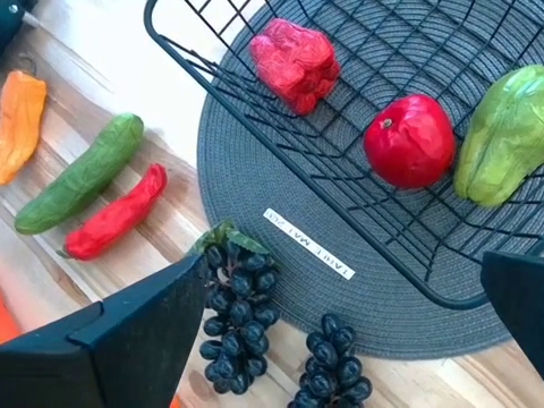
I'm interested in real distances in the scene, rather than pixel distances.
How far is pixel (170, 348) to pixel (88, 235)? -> ~32 cm
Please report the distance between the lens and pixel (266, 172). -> ~35 cm
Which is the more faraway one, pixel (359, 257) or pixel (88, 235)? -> Pixel (88, 235)
